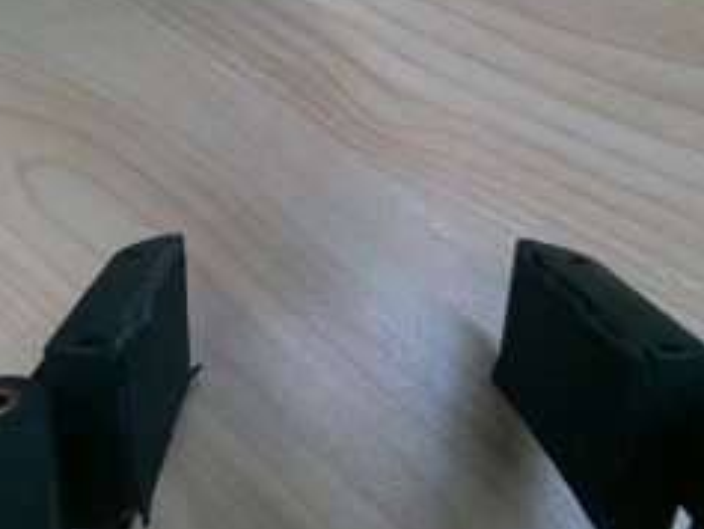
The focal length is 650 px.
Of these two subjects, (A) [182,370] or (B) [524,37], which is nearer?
(A) [182,370]

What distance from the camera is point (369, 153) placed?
134mm

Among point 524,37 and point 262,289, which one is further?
point 524,37

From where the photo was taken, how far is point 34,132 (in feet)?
0.419

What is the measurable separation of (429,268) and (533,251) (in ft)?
0.101

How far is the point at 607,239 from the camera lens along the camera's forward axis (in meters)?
0.129

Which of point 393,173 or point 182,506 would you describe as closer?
point 182,506

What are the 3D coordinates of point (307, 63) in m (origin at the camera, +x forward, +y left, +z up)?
(0.143, 0.010, 0.045)

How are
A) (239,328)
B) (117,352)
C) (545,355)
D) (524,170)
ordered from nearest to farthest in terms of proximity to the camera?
1. (117,352)
2. (545,355)
3. (239,328)
4. (524,170)

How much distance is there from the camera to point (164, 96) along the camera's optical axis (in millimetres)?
135

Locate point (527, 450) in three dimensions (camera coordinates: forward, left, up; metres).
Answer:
(0.107, -0.028, -0.030)

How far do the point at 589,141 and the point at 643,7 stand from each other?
4.6 cm

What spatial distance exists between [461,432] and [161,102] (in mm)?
89

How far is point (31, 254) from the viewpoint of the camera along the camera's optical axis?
0.114 metres

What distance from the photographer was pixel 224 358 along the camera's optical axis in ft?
0.360

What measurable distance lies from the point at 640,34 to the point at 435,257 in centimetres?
8.0

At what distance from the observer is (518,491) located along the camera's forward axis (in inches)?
4.10

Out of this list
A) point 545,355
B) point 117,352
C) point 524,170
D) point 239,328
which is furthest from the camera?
point 524,170

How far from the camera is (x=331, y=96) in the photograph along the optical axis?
14.0 cm

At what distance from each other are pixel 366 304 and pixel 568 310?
0.043 m

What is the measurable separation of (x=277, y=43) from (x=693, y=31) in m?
0.098

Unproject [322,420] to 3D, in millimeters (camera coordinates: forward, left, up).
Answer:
(106, 5, -26)

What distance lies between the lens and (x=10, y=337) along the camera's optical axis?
107mm
